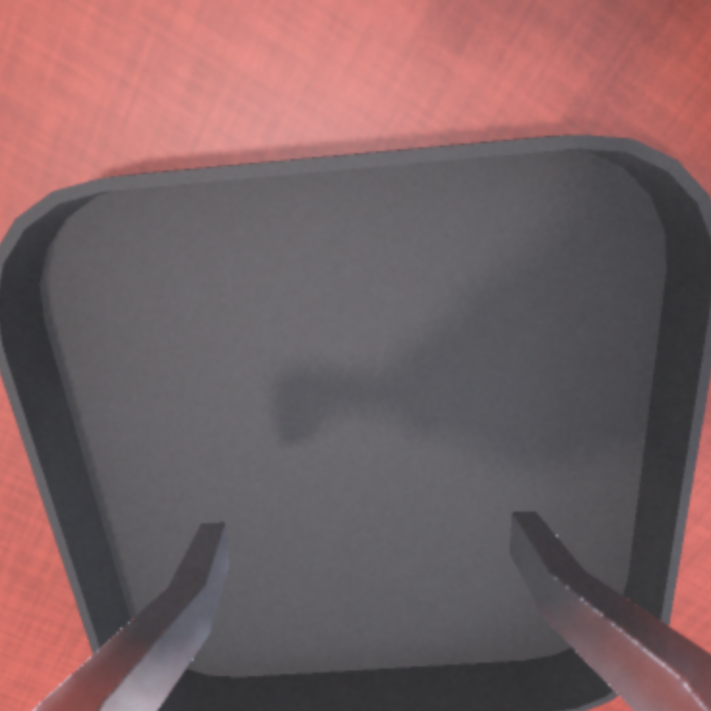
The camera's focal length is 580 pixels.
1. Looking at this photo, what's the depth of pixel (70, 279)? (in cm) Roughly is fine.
about 21 centimetres
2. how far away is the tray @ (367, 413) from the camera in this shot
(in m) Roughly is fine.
about 0.23 metres
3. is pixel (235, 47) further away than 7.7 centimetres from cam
yes
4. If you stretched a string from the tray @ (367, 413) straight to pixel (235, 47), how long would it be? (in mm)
about 136 millimetres
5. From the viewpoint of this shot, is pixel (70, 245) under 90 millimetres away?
no
